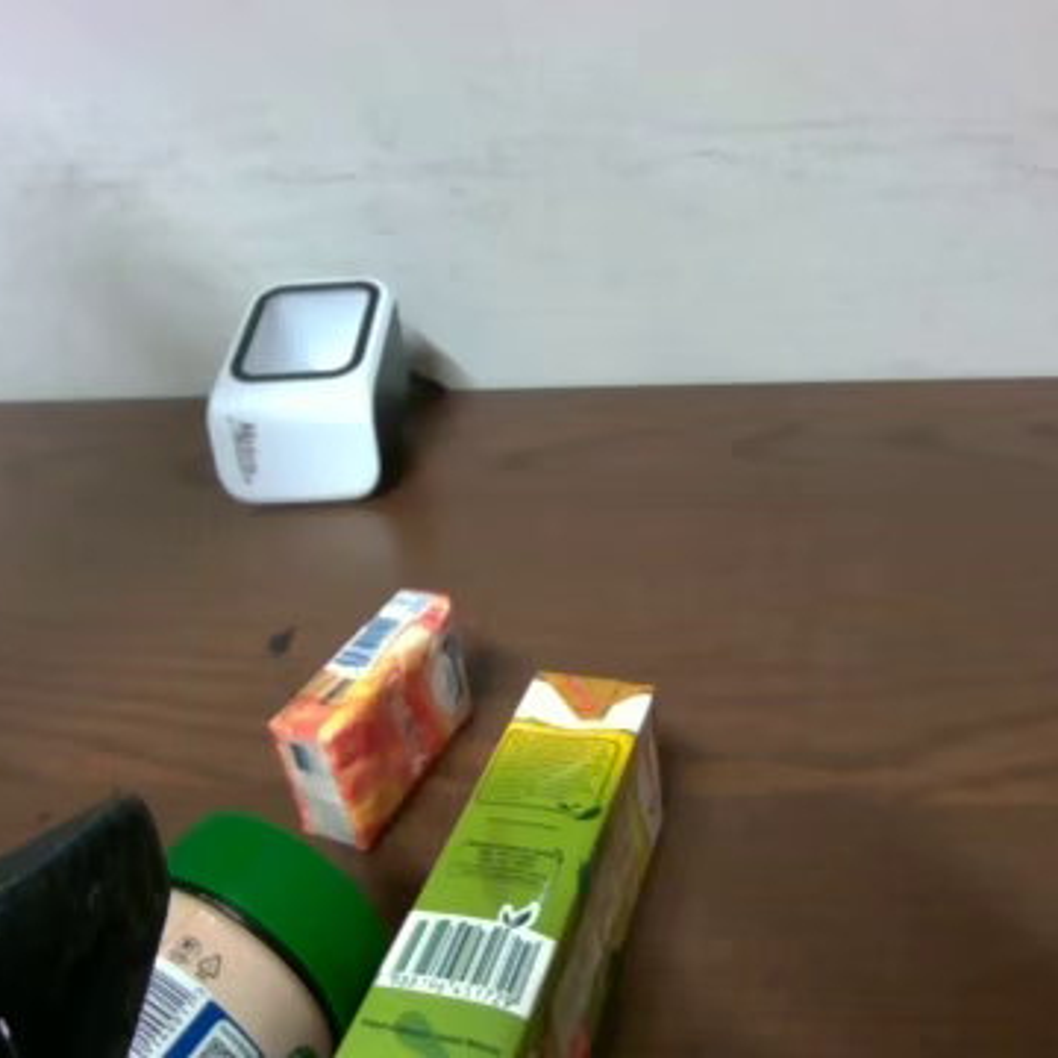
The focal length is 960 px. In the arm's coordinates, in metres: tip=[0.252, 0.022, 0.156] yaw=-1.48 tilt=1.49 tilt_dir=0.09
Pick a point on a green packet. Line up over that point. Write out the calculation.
Green packet: pixel (509, 938)
Going straight down, the gripper lands: below the picture
Error right in the picture ~ -0.035 m
Error up in the picture ~ 0.071 m
Picture right, in the arm's axes = (cos(yaw), sin(yaw)) = (cos(-1.48), sin(-1.48)) = (0.091, -0.996)
Picture up, in the arm's axes = (-sin(yaw), cos(yaw)) = (0.996, 0.091)
Move = error right * picture right + error up * picture up = -0.035 * (0.091, -0.996) + 0.071 * (0.996, 0.091) = (0.068, 0.041) m
New position = tip + move = (0.252, 0.022) + (0.068, 0.041) = (0.320, 0.063) m
Distance to move = sqrt(0.068**2 + 0.041**2) = 0.079 m
Already lined up (within 0.02 m)? 0.079 >= 0.02, so no
